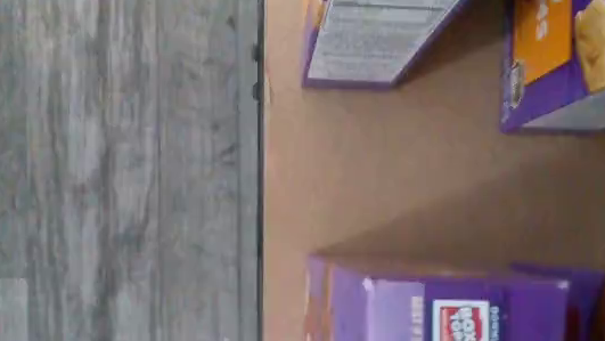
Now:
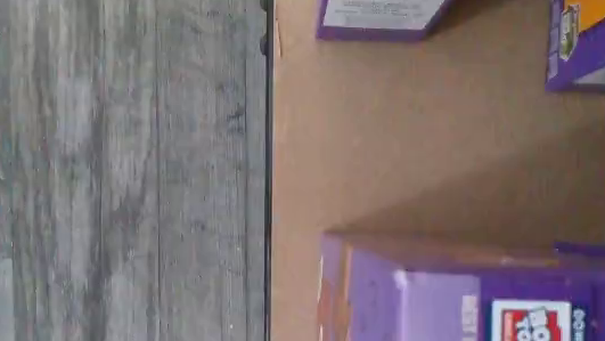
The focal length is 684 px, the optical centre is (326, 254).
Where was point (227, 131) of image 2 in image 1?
[222, 165]
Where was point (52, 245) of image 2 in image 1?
[64, 267]
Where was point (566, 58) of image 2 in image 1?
[515, 106]
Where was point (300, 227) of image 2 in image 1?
[288, 249]
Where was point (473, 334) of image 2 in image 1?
[419, 324]
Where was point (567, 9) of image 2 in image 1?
[515, 65]
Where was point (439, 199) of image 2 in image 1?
[409, 224]
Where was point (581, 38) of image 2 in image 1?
[526, 89]
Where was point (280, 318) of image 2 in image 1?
[271, 330]
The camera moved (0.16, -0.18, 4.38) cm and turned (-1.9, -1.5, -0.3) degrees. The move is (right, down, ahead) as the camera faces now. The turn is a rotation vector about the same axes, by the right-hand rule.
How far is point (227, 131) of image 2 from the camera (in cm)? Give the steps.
In image 1: (222, 165)
Lens distortion: small
Without the rotation = (222, 165) rotated by (1.9, 1.5, 0.3) degrees = (240, 142)
Shift in x = 240 - 227 = 13 px
Pixels from centre = 240 - 326 = -86 px
Depth = (focal length * move right - pixels from centre * move ahead) / shift = (684 * 0.16 - (-86) * 4.38) / 13 = (109.44 - (-376.68)) / 13 = 486.12 / 13 = 37.4 cm
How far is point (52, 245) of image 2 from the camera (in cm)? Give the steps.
In image 1: (64, 267)
Lens distortion: small
Without the rotation = (64, 267) rotated by (1.9, 1.5, 0.3) degrees = (84, 243)
Shift in x = 84 - 52 = 32 px
Pixels from centre = 84 - 326 = -242 px
Depth = (focal length * move right - pixels from centre * move ahead) / shift = (684 * 0.16 - (-242) * 4.38) / 32 = (109.44 - (-1059.96)) / 32 = 1169.4 / 32 = 36.5 cm
